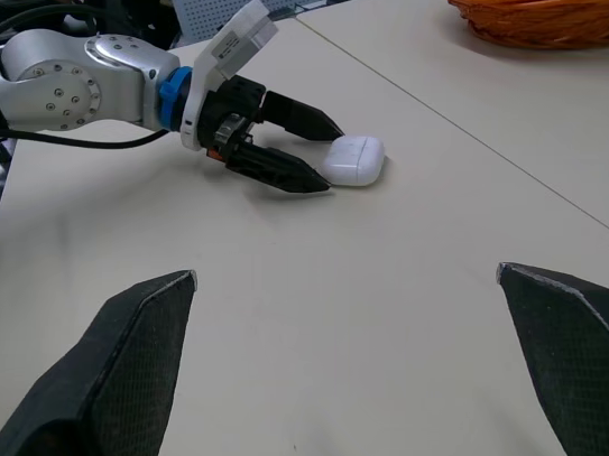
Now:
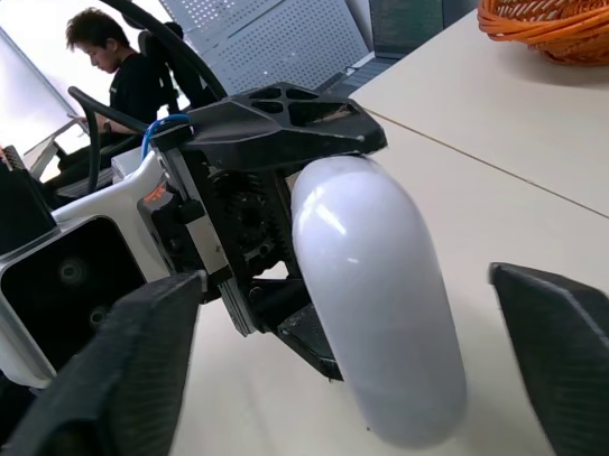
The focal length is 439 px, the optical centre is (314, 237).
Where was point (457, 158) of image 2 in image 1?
[379, 81]
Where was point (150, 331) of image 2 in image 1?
on the gripper
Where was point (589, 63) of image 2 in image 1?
[501, 41]
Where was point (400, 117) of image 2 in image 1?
[340, 41]
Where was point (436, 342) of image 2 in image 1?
moved
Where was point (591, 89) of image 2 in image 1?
[496, 60]
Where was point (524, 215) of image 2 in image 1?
[419, 129]
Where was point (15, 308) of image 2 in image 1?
out of view
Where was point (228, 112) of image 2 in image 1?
out of view
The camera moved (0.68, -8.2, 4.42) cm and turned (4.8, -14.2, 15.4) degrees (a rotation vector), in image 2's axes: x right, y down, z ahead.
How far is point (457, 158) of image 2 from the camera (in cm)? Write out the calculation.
In image 1: (379, 81)
Lens distortion: small
Corrected for the turn = (379, 81) rotated by (-4.8, 14.2, -15.4) degrees = (450, 87)
Parallax in y = 87 − 158 = -71 px
Pixels from centre = 87 − 237 = -150 px
Depth = (focal length × move down − pixels from centre × move ahead) / parallax = (439 × (-8.2) − (-150) × 4.42) / (-71) = (-3599.8 − (-663)) / (-71) = -2936.8 / (-71) = 41.4 cm
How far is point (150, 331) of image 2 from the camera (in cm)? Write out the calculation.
In image 1: it moves with the camera, so can't triangulate
Depth ≈ 7.2 cm
